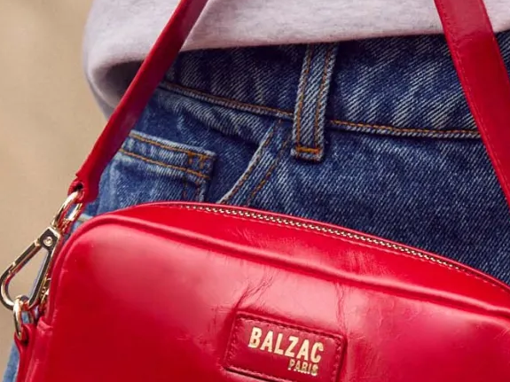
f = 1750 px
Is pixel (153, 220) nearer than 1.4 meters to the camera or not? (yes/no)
yes
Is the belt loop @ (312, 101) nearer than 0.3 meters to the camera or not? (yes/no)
no
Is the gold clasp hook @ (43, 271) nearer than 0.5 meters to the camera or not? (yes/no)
no
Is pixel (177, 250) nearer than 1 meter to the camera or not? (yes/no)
yes
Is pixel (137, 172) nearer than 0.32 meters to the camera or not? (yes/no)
no
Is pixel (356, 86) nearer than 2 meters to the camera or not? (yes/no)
yes
